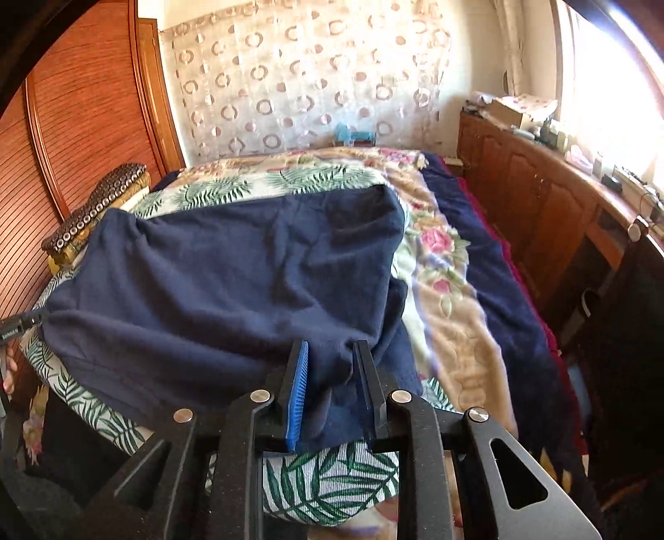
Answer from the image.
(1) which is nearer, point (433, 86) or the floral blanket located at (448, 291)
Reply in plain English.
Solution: Between point (433, 86) and the floral blanket located at (448, 291), the one that comes first in depth is the floral blanket located at (448, 291).
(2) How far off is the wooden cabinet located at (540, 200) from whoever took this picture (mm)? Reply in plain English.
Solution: Along the camera's viewing axis, the wooden cabinet located at (540, 200) is 892 mm out.
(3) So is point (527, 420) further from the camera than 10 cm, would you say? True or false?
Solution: True.
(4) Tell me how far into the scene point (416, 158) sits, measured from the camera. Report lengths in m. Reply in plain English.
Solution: In this image, the depth of point (416, 158) is roughly 1.162 m.
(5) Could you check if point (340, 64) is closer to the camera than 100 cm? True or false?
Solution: False.
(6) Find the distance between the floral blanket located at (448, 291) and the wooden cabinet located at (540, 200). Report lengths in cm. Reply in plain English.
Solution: The real-world distance between the floral blanket located at (448, 291) and the wooden cabinet located at (540, 200) is approximately 94.3 cm.
